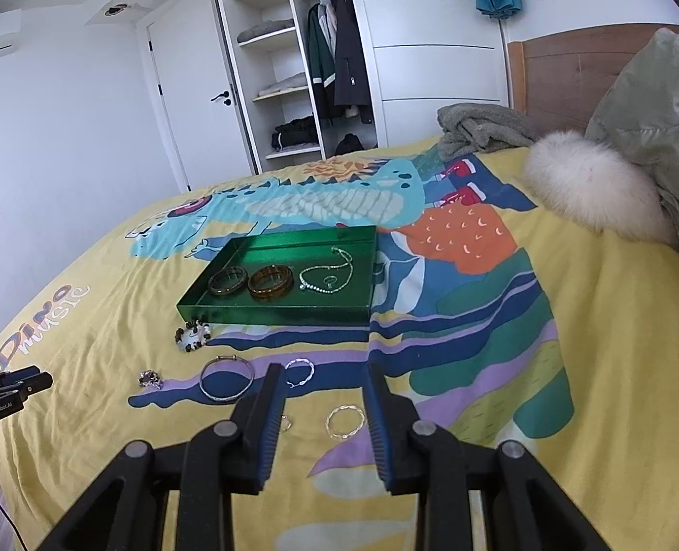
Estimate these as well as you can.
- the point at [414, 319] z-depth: 14.1 in
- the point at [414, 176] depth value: 32.8 in
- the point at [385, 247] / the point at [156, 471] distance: 18.9 in
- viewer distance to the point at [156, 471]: 2.2 in
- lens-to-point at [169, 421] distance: 11.4 in
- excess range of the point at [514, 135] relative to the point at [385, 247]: 5.6 in
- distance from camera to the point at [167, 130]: 84.3 in
